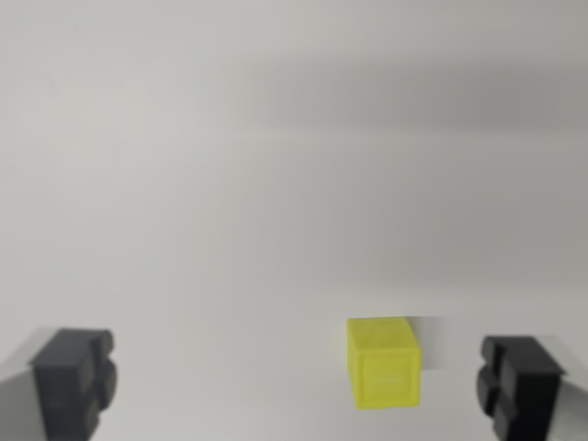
Operator: Range to the yellow cube @ <384, 361>? I need it in inches. Just the number.
Robot: 15.0
Operator: Can you tell how far the surface at <201, 202> is from the camera? I need it in inches. Just the number.
Robot: 15.5
Operator: what is distance of the surface at <13, 280> to the camera
I need it in inches. Just the number.
Robot: 16.1
Operator: What's the camera's distance to the surface at <422, 193>? I need it in inches. Just the number.
Robot: 15.7
Operator: distance camera the surface at <137, 426>
I need it in inches. Just the number.
Robot: 17.9
Operator: Less than 10 inches between the lens and the surface at <117, 315>? (Y/N)
Robot: N
Operator: Give an estimate of the distance between the yellow cube @ <384, 361> and the surface at <241, 343>. I need it in inches. Just the number.
Robot: 5.3
